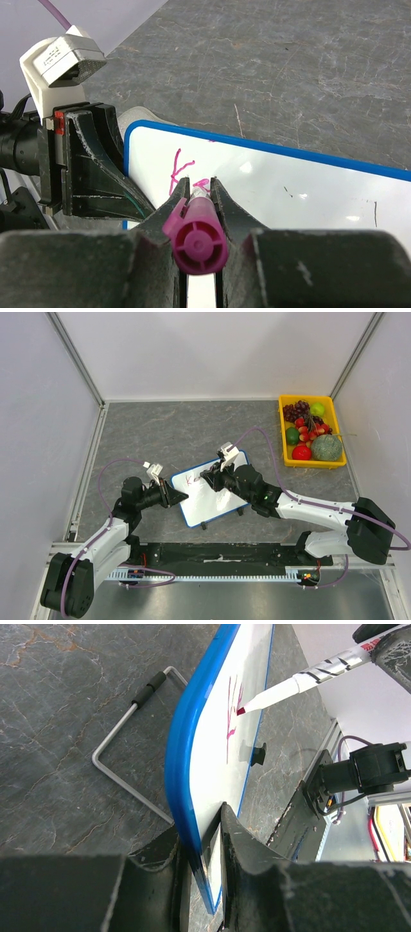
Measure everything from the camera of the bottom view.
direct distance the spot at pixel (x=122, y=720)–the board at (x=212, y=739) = 170 millimetres
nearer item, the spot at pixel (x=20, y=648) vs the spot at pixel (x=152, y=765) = The spot at pixel (x=20, y=648)
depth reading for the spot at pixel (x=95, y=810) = 196 millimetres
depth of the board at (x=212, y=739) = 84 millimetres
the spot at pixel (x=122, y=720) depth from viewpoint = 229 millimetres
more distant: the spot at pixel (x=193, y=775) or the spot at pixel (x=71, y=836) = The spot at pixel (x=71, y=836)
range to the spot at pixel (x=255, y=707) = 135 millimetres
